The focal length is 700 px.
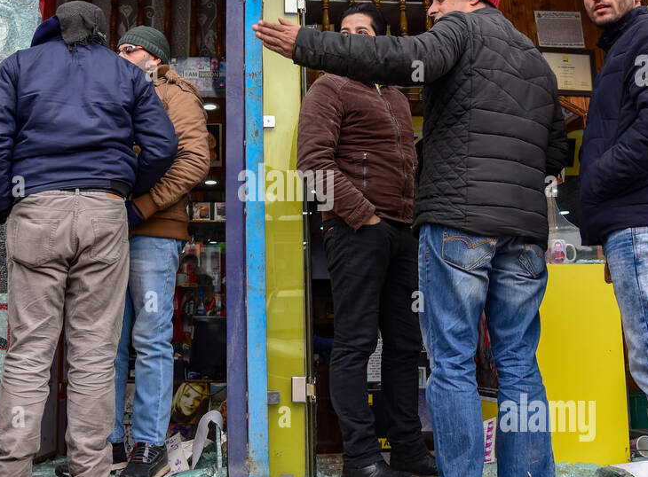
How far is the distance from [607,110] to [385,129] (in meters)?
1.11

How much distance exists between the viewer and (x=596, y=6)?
2.65 m

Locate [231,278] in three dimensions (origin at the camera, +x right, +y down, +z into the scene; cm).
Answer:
(-44, 19, 331)

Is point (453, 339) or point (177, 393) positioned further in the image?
point (177, 393)

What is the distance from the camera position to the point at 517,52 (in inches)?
104

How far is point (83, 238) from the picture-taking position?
8.91 ft

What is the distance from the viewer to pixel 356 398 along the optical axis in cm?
316

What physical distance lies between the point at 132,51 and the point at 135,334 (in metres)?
1.43

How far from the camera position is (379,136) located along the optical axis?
339 cm

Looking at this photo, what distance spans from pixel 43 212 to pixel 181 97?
3.59 ft

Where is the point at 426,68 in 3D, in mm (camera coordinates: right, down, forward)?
(347, -580, 2394)

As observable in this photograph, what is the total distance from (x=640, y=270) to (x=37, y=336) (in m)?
2.21

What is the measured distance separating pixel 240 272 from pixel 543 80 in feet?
5.18

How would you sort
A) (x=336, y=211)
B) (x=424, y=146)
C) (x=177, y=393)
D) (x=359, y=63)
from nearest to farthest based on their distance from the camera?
1. (x=359, y=63)
2. (x=424, y=146)
3. (x=336, y=211)
4. (x=177, y=393)

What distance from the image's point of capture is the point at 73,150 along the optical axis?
2779mm

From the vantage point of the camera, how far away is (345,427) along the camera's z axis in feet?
10.4

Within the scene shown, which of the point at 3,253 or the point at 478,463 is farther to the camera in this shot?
the point at 3,253

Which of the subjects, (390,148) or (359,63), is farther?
(390,148)

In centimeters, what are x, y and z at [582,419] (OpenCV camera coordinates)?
(128, 90, 357)

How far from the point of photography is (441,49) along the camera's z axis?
96.2 inches

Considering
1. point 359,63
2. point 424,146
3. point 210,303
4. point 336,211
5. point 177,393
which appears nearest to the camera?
point 359,63

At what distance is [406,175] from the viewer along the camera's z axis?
3440mm

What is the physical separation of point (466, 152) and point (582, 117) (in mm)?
2879
